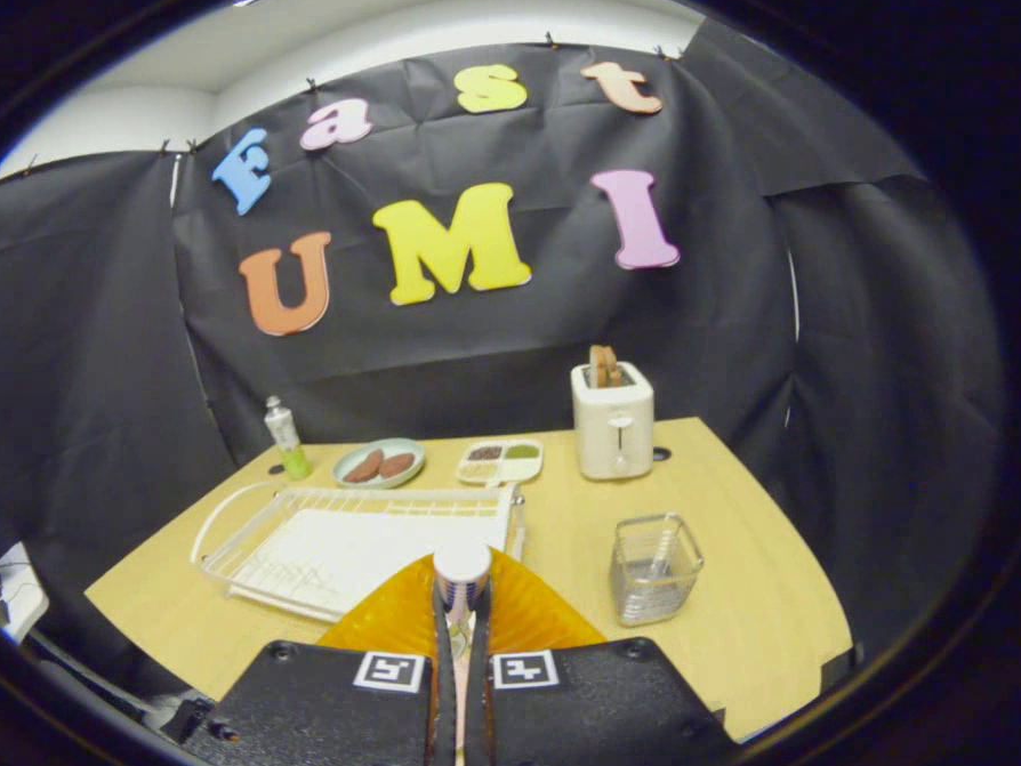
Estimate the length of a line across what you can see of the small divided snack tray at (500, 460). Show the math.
Real span ~ 15.9 cm
Edge pixels: (459, 465), (542, 459)
Span in pixels = sqrt((542 - 459)**2 + (465 - 459)**2) = 83 px
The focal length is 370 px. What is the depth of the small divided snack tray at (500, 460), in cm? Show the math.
Depth = focal length * real span / span in pixels = 370 * 15.9 / 83 = 70.9 cm
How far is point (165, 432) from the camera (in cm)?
82.0
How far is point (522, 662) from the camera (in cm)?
6.1
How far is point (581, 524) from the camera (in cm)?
47.5
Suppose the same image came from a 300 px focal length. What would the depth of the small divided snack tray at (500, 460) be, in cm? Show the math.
Depth = focal length * real span / span in pixels = 300 * 15.9 / 83 = 57.5 cm
